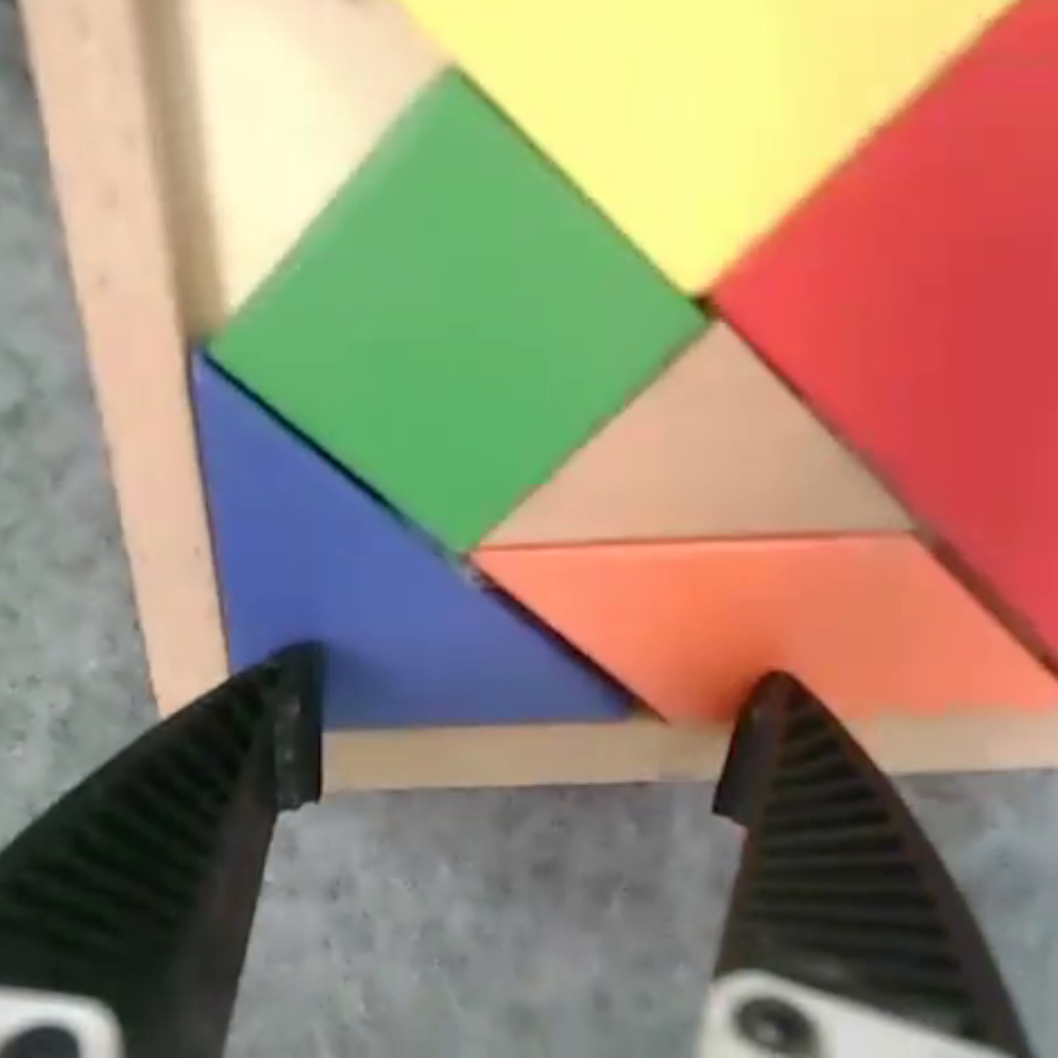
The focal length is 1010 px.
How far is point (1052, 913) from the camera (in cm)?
14.7
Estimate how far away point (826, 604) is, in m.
0.116
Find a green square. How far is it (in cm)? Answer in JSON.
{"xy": [451, 308], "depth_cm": 10.1}
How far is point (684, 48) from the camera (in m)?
0.092
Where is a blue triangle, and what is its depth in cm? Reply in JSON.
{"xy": [353, 599], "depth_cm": 11.8}
